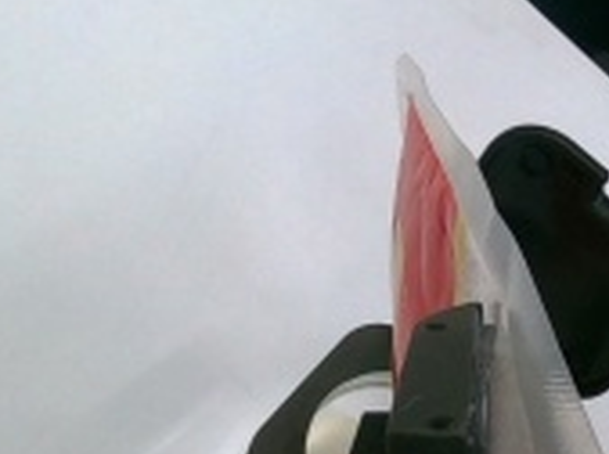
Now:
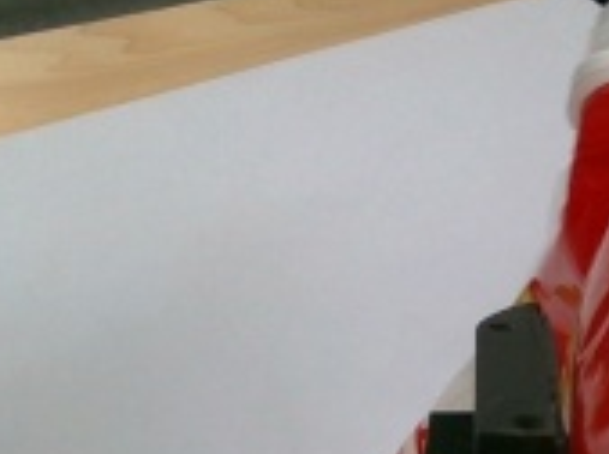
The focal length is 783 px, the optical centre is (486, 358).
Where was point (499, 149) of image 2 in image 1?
[157, 36]
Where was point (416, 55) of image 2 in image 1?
out of view
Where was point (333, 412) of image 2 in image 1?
out of view
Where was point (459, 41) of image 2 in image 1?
out of view
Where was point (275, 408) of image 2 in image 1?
out of view
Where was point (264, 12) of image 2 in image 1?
out of view
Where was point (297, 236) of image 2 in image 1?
out of view
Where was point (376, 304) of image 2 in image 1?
out of view
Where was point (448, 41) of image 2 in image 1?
out of view
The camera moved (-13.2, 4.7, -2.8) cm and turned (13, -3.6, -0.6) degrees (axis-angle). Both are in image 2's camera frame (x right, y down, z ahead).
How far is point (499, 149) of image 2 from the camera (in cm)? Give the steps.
Match in image 1: (157, 36)
Lens distortion: small
Without the rotation = (157, 36) rotated by (-13, 3.6, 0.6) degrees = (234, 231)
Parallax in x = 234 − 499 = -265 px
Pixels from centre = 234 − 486 = -252 px
Depth = (focal length × move right − pixels from centre × move ahead) / parallax = (783 × (-13.2) − (-252) × (-2.8)) / (-265) = (-10335.6 − 705.6) / (-265) = -11041.2 / (-265) = 41.7 cm
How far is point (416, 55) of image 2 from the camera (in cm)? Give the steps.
Match in image 1: out of view, so can't triangulate
Depth ≈ 43.9 cm
